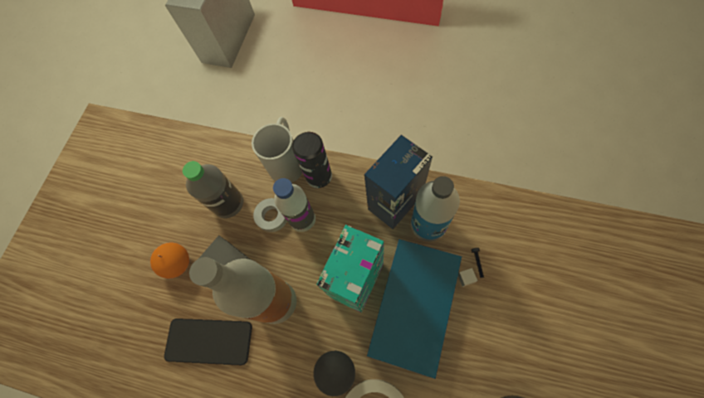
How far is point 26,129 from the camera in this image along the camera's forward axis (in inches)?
71.57

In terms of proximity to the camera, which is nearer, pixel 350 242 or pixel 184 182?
pixel 350 242

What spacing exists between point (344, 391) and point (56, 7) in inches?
100.24

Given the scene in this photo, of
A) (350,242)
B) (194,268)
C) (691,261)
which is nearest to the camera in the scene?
(194,268)

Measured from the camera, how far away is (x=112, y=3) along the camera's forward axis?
2072 millimetres

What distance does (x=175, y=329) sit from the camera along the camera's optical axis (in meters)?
0.683

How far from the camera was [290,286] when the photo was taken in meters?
0.694

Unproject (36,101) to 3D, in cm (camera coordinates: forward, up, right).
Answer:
(187.3, 47.0, -151.7)

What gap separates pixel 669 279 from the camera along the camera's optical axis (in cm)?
65.9

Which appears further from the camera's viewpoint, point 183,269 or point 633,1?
point 633,1

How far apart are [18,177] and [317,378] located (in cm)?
185.9

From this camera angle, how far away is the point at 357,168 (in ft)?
2.549

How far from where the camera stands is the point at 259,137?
70.8 centimetres

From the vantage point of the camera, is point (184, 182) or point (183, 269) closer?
point (183, 269)

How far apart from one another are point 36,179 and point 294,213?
1691 mm

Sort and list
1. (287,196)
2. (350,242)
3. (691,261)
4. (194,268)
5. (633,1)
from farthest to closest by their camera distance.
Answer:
(633,1) → (691,261) → (287,196) → (350,242) → (194,268)

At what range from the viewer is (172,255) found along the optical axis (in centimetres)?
68.2

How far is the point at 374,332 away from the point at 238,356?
23.6 centimetres

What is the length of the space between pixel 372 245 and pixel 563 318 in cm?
36.3

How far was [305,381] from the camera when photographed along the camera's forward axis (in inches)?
25.39

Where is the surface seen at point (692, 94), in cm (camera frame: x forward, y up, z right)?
(162.6, 43.6, 142.5)

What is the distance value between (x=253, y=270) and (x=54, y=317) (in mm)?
483

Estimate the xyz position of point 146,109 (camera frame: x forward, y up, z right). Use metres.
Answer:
(1.809, 0.419, -0.956)
